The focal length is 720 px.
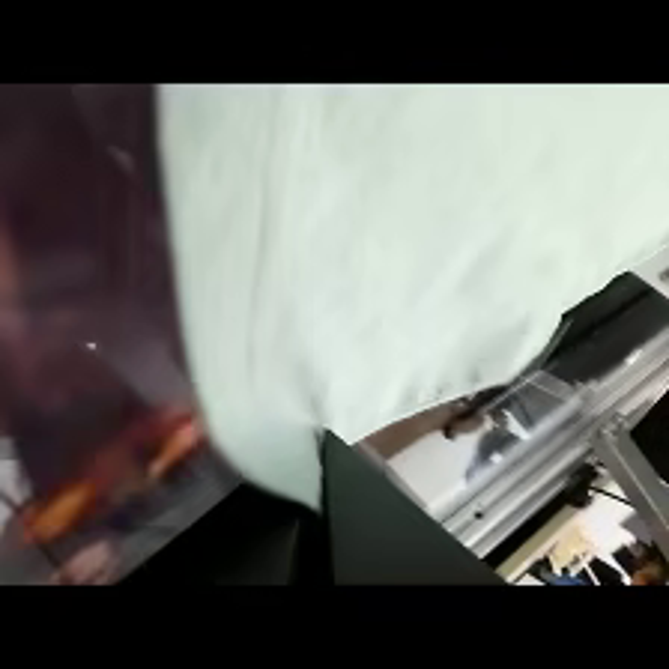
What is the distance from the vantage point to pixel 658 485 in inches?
20.60

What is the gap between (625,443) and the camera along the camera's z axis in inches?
21.45
